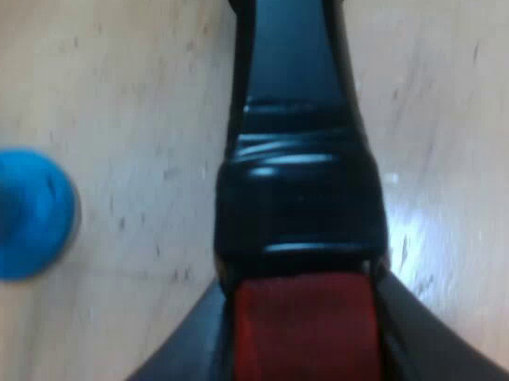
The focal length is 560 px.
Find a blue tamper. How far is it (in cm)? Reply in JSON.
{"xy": [24, 195], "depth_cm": 20.5}
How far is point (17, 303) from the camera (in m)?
0.22
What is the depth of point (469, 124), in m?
0.22
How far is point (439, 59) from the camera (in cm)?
23.0
